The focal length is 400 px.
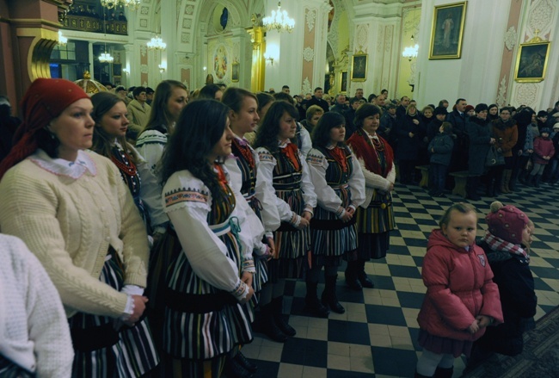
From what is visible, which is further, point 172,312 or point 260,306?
point 260,306

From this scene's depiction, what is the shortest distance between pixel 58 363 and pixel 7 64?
3320 millimetres

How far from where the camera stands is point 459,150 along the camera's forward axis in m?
8.20

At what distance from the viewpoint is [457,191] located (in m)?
8.06

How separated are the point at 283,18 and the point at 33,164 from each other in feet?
35.0

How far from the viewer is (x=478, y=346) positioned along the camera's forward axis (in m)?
2.83

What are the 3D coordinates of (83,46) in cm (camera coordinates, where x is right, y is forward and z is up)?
(-1344, 2747, 975)

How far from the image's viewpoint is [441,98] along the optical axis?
9.81 metres

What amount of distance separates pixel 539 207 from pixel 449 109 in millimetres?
3417

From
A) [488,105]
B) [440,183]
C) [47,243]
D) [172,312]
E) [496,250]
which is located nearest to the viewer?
[47,243]

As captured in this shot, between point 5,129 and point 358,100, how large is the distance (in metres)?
7.04

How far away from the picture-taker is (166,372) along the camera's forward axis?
6.72 feet

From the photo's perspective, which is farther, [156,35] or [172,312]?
[156,35]

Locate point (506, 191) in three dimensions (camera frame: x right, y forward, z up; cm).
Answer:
(481, 848, -5)

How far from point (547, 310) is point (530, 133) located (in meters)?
6.20

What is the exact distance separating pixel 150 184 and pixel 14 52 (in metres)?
2.17

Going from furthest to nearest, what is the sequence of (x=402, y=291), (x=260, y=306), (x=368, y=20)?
(x=368, y=20) > (x=402, y=291) > (x=260, y=306)

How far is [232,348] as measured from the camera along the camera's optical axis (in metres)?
2.00

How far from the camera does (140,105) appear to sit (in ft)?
20.4

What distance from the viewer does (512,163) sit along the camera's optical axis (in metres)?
8.23

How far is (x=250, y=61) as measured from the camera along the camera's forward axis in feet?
67.3

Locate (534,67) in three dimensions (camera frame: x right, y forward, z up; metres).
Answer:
(6.82, 10.69, 3.24)

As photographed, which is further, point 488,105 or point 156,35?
point 156,35
